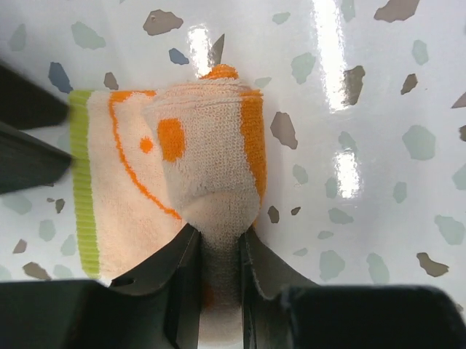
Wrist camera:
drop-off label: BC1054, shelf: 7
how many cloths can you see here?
just one
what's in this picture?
a robot gripper is over a pale cloth with orange markings and a lime green edge, partly folded on a speckled terrazzo-look surface.
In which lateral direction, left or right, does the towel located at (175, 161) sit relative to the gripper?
Left
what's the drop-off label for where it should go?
the drop-off label is BC1054.
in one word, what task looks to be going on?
folding
